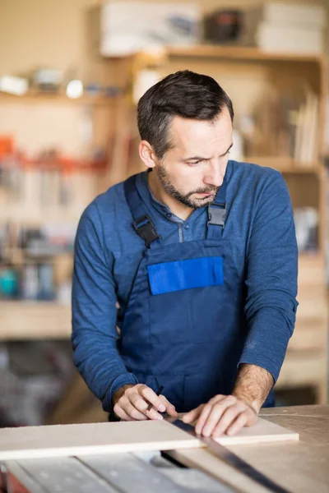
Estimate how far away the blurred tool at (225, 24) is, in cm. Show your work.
Edge pixels: (203, 26), (242, 26)
Actual span parallel to the image plane ≈ 22.9 cm
Span in the image = 242 − 203 = 39 px
Focal length ≈ 760 px
Depth = focal length × actual span ÷ span in the image = 760 × 22.9 ÷ 39 = 446.3 cm
